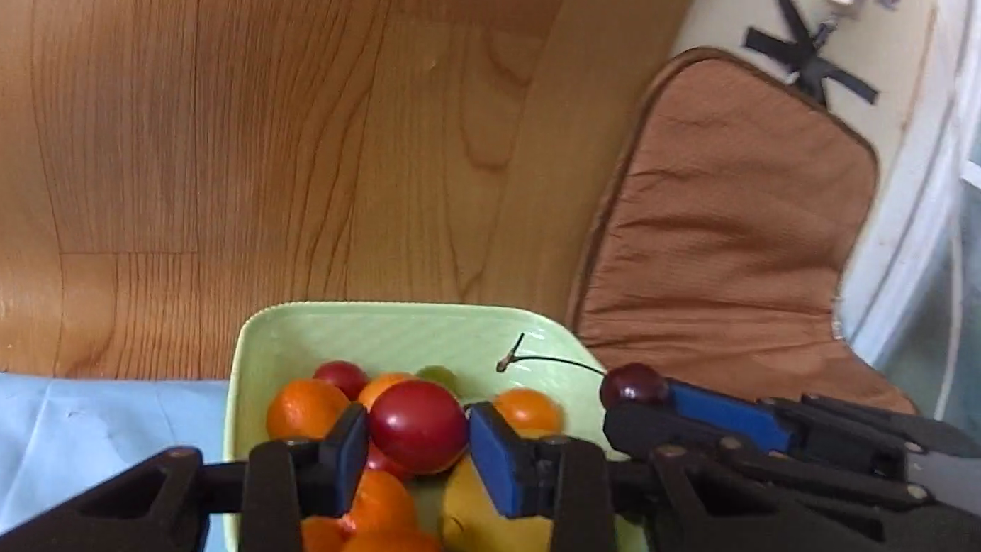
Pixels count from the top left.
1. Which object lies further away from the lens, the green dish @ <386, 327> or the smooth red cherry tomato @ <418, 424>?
The green dish
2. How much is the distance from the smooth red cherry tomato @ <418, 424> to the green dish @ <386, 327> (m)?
~0.13 meters
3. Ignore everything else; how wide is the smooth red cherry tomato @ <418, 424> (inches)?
~1 inch
